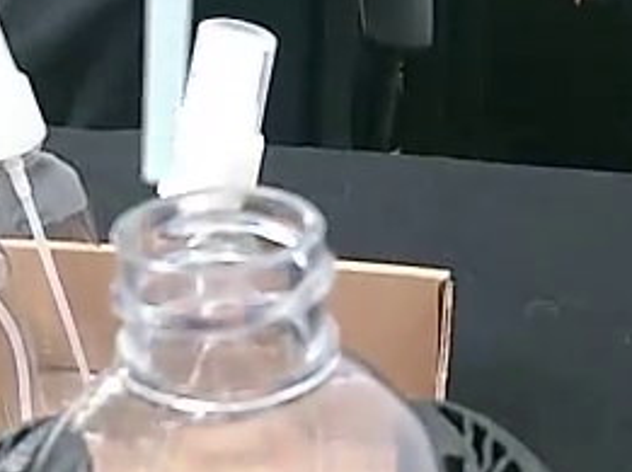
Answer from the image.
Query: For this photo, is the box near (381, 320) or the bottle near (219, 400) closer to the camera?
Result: the bottle
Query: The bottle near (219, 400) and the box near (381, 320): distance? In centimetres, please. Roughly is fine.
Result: 23 cm
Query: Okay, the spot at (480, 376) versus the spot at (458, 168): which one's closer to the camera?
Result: the spot at (480, 376)
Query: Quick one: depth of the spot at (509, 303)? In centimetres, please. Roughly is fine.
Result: 38 cm
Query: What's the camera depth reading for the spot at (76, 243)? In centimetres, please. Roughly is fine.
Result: 32 cm
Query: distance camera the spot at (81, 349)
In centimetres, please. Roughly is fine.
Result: 34 cm
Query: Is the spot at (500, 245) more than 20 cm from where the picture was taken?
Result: yes
